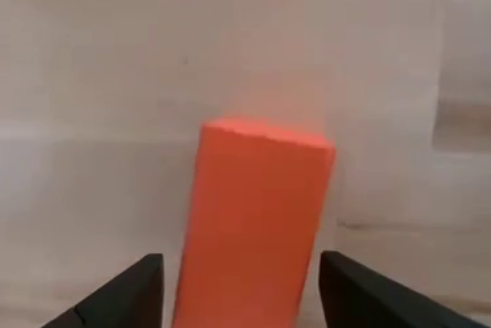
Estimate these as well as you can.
- shift to point the fingers at the red-orange bar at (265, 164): right 2 mm, up 29 mm
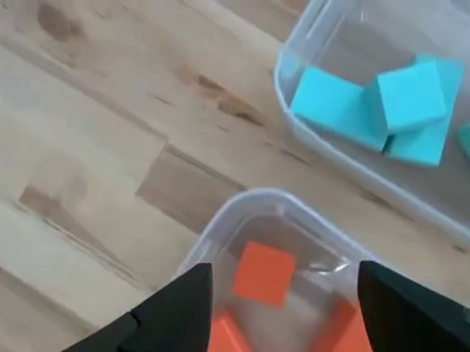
- shift to point the fingers at the light blue block at (329, 105): right 33 mm, up 36 mm
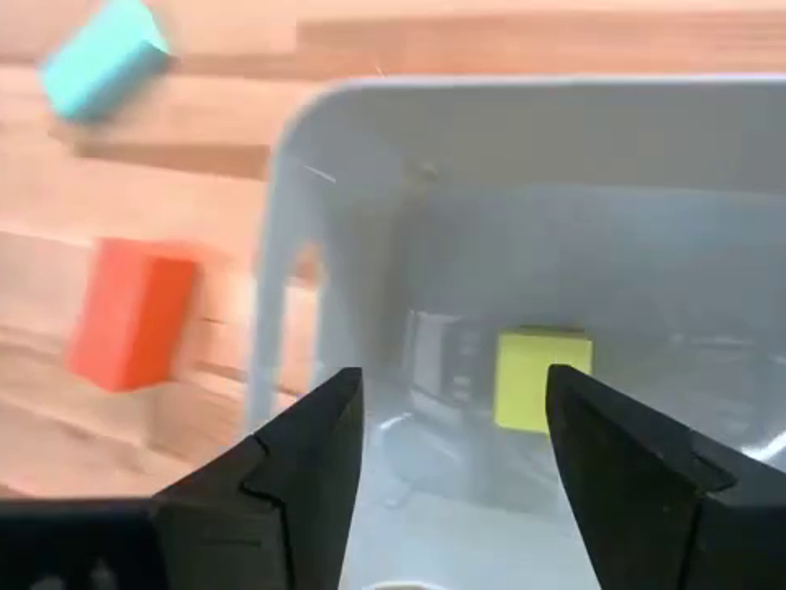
- shift to point the fingers at the light blue block at (115, 54): left 149 mm, up 76 mm
